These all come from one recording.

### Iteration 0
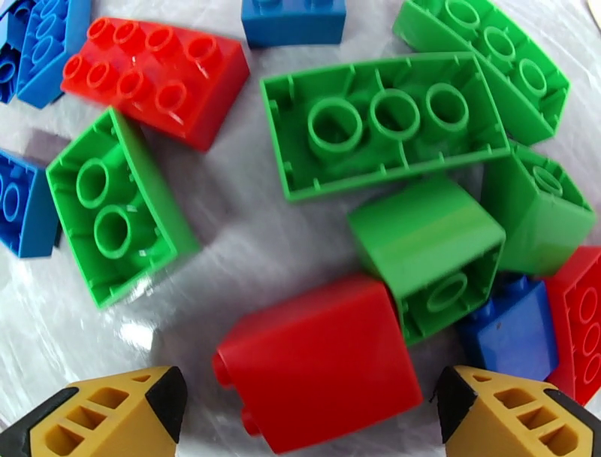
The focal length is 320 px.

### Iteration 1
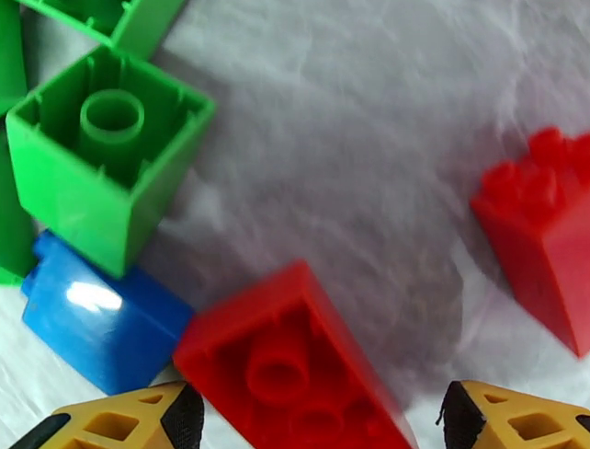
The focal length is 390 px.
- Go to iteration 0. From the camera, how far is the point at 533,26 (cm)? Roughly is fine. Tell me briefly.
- 10 cm, roughly.
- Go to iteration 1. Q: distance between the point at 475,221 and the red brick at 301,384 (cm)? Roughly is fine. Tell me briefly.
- Roughly 6 cm in a straight line.
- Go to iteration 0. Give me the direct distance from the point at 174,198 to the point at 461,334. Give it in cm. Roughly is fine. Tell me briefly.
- My estimate is 10 cm.
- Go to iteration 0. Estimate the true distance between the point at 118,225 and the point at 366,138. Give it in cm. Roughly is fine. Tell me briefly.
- My estimate is 7 cm.
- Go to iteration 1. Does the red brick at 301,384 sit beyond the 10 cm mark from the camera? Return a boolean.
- false
